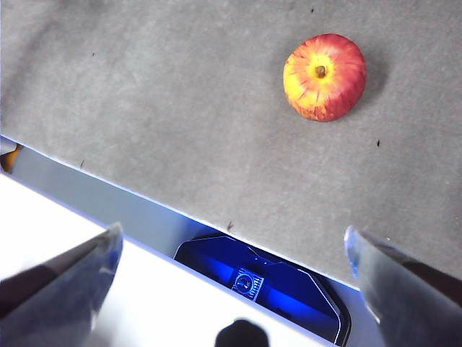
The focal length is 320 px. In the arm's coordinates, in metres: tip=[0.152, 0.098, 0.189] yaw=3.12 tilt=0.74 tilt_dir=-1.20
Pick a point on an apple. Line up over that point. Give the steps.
Apple: at (324, 77)
Where the gripper would land: (298, 257)
Gap right in the image ≈ 0.037 m
Gap up in the image ≈ 0.141 m
Image right, in the arm's axes = (cos(yaw), sin(yaw)) = (cos(3.12), sin(3.12)) = (-1.000, 0.022)
Image up, in the arm's axes = (-sin(yaw), cos(yaw)) = (-0.022, -1.000)
Move = gap right × image right + gap up × image up = 0.037 × (-1.000, 0.022) + 0.141 × (-0.022, -1.000) = (-0.040, -0.140) m
Target = tip + move = (0.152, 0.098) + (-0.040, -0.140) = (0.112, -0.042) m
Length of the move = √((-0.040)² + (-0.140)²) = 0.146 m
Lined up already (within 0.02 m)? 0.146 ≥ 0.02, so no
